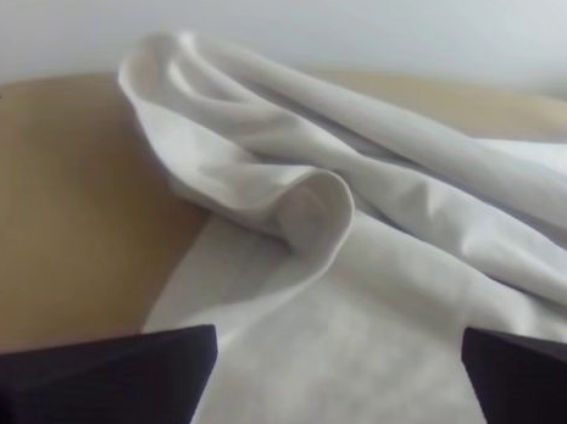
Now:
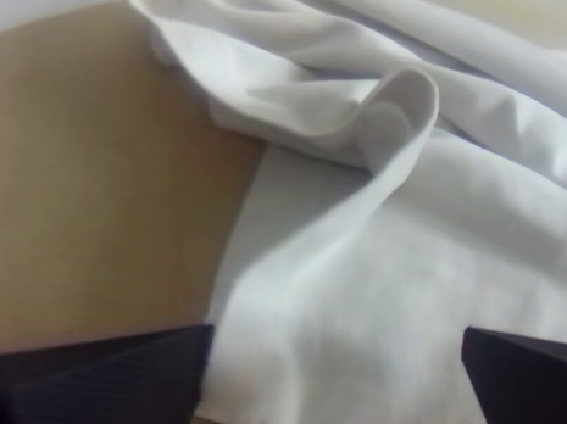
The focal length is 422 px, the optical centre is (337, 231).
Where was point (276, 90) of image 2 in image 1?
[220, 170]
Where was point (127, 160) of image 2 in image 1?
[100, 213]
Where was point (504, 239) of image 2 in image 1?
[399, 305]
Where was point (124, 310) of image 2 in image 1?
[79, 327]
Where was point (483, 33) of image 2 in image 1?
[413, 125]
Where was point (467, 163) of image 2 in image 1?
[371, 239]
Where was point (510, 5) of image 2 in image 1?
[470, 95]
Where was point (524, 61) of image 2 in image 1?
[449, 150]
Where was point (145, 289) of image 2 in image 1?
[97, 314]
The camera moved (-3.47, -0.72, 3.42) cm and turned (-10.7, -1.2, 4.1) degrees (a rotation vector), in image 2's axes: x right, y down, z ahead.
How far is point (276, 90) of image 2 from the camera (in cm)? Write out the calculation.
Same point in image 1: (220, 170)
Lens distortion: too large to triangulate
Depth by eye ≈ 17.2 cm
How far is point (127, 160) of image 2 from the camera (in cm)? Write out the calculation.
Same point in image 1: (100, 213)
Lens distortion: too large to triangulate
Depth by eye ≈ 17.2 cm
